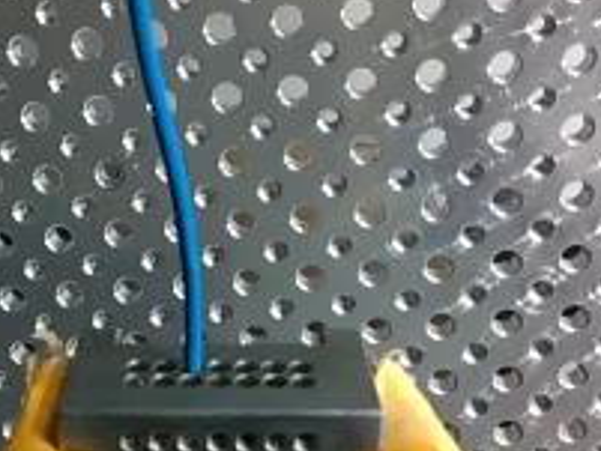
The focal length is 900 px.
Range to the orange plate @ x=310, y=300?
I can't see the orange plate here.

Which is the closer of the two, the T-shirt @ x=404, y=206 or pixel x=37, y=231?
I can't spot any T-shirt.

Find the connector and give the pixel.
x=225, y=428

